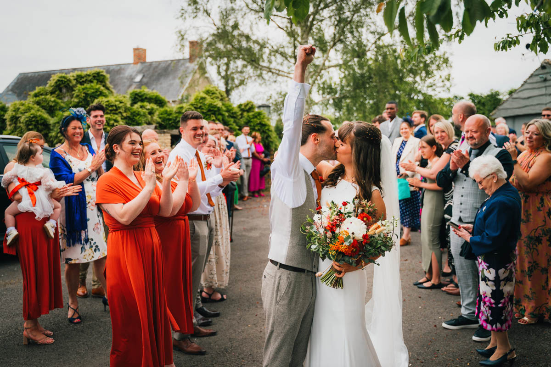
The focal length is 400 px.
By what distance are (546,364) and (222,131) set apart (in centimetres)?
708

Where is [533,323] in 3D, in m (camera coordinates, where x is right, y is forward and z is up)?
(3.02, 4.69, -1.63)

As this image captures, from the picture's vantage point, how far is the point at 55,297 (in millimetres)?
4617

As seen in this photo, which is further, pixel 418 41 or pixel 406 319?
pixel 406 319

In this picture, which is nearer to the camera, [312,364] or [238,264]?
[312,364]

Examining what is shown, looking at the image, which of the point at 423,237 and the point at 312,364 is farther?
the point at 423,237

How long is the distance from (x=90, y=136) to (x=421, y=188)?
16.8 feet

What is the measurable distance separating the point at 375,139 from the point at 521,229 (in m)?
2.94

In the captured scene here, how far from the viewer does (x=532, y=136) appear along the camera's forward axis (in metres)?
4.79

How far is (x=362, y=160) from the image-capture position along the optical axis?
3023 mm

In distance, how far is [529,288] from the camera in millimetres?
4715

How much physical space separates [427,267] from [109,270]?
14.9 feet

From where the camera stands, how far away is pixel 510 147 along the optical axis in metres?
4.71

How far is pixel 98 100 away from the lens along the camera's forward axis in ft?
43.1

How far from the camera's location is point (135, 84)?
121 feet

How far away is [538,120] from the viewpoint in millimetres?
4887

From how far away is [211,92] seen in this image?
1641cm

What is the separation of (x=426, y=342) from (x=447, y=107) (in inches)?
1119

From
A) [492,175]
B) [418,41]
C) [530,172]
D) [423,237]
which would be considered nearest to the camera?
[418,41]

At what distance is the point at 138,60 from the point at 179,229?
132 feet

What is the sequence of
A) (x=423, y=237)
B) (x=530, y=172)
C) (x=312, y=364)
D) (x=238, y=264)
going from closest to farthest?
(x=312, y=364) < (x=530, y=172) < (x=423, y=237) < (x=238, y=264)

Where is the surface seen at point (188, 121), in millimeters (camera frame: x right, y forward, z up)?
(-1012, 4672, 718)

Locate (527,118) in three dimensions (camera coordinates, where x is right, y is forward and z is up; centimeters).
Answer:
(1110, 1770, 288)
